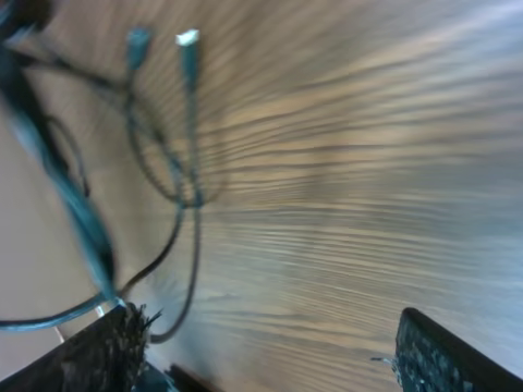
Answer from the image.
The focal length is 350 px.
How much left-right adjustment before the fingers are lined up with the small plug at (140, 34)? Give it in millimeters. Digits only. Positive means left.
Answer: +113
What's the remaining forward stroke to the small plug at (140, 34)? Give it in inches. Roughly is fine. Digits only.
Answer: 10
